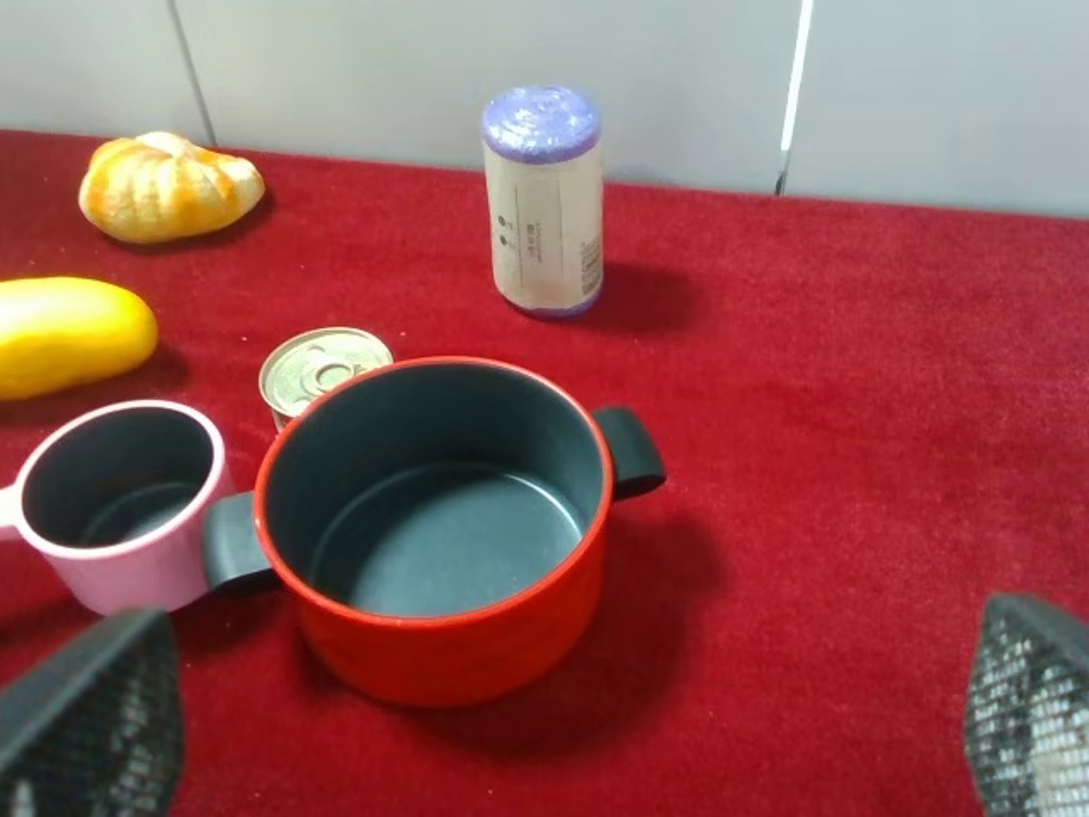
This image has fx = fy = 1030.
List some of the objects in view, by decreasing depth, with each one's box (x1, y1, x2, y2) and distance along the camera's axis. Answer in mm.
- yellow mango: [0, 277, 158, 400], 527 mm
- metal tin can: [259, 327, 393, 431], 516 mm
- white purple cylindrical container: [482, 87, 602, 317], 514 mm
- pink cup: [0, 400, 233, 614], 492 mm
- red pot: [206, 357, 665, 706], 483 mm

